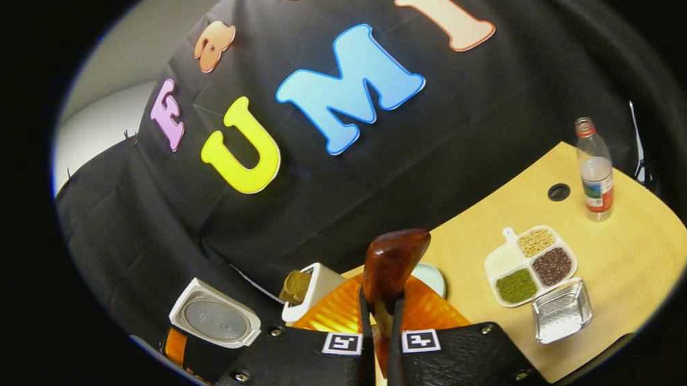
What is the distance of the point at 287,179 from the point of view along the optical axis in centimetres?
68.1

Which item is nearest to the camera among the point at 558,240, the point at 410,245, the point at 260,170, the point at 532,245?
the point at 410,245

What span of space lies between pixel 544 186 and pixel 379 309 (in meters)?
0.516

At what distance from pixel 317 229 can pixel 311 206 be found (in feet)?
0.320

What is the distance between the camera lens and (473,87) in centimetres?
44.6

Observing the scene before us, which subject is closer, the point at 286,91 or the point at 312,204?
the point at 286,91

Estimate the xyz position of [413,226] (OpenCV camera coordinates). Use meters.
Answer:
(0.226, 0.127, 0.683)

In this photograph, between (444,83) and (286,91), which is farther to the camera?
(286,91)

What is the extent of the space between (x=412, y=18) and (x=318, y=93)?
36.9 cm

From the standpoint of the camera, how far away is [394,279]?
93 millimetres

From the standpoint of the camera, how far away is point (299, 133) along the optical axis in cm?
61.2

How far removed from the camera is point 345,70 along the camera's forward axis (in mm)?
508

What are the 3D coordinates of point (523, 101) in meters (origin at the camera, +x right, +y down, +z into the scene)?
(0.501, -0.294, 0.413)

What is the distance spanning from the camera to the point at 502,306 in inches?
10.13

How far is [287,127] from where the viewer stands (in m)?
0.611

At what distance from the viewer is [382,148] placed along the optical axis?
23.14 inches

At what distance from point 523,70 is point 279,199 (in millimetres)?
895

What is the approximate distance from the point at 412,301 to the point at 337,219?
0.623 meters

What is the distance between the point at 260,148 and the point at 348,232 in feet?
1.389

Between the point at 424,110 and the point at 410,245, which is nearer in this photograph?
the point at 410,245

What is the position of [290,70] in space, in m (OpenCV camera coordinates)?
(-0.168, -0.391, 0.531)

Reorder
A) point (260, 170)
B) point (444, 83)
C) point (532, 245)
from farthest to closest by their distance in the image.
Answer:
1. point (260, 170)
2. point (444, 83)
3. point (532, 245)

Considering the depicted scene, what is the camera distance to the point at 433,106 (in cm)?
50.4
